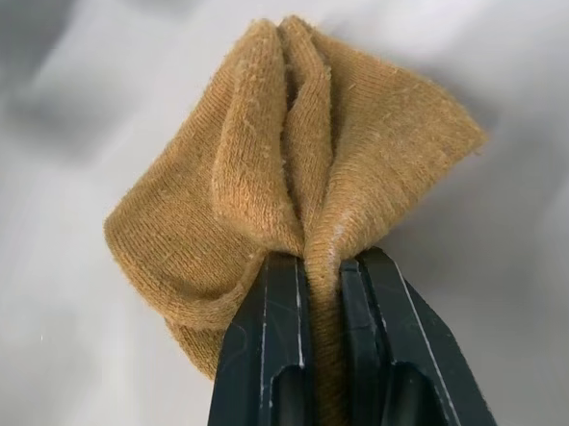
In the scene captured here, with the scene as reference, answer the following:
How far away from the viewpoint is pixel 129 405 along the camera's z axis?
133 mm

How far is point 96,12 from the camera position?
0.633 ft

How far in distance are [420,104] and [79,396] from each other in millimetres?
155

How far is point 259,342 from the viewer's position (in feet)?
0.199

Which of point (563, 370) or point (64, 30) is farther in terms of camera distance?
point (64, 30)

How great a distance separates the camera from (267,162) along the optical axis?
85 mm

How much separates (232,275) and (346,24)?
10.0cm

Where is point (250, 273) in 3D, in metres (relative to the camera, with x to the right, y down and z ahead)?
(-0.008, 0.014, 0.087)

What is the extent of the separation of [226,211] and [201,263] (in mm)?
16

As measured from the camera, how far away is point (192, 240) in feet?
0.310

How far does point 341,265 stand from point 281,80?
0.165ft

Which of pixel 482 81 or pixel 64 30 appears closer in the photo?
pixel 482 81

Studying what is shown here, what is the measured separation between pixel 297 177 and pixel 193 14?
0.397 ft

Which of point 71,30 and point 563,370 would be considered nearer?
point 563,370

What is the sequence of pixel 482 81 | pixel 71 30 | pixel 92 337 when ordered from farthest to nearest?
pixel 71 30 > pixel 92 337 > pixel 482 81

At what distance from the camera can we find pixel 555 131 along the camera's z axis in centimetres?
10.1

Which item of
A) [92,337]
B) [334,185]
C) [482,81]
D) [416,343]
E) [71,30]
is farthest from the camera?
[71,30]

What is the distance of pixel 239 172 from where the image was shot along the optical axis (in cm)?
8.5

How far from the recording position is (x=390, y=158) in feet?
0.258

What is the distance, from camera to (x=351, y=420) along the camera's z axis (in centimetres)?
6.3

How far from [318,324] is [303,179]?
32 mm

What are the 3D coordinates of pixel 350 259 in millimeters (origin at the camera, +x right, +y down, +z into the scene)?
(13, 9, 75)

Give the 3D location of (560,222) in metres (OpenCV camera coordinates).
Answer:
(0.070, 0.002, 0.096)
